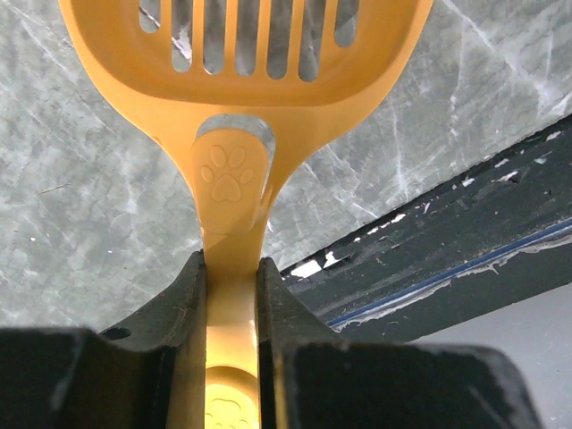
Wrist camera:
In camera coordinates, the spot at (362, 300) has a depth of 10.3 in.
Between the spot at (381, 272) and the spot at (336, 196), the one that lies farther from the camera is the spot at (381, 272).
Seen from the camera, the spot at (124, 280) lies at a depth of 9.6 in.
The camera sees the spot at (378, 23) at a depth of 4.6 in.
